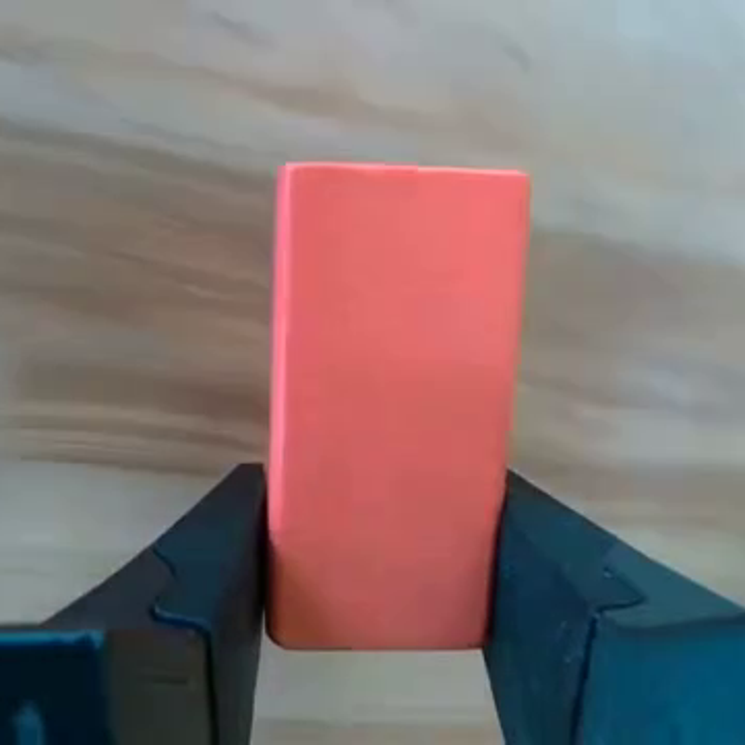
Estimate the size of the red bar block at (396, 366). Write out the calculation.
True size ≈ 6.0 cm
Opposite edges: (385, 649), (404, 165)
Apparent size = √((404 - 385)² + (649 - 165)²) = 484 px
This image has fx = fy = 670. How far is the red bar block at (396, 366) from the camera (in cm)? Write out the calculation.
Distance = focal length × true size / apparent size = 670 × 6.0 / 484 = 8.3 cm
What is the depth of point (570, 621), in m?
0.066
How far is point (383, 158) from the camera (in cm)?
13.7
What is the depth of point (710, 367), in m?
0.161
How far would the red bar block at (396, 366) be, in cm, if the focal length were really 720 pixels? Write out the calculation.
Distance = focal length × true size / apparent size = 720 × 6.0 / 484 = 8.9 cm
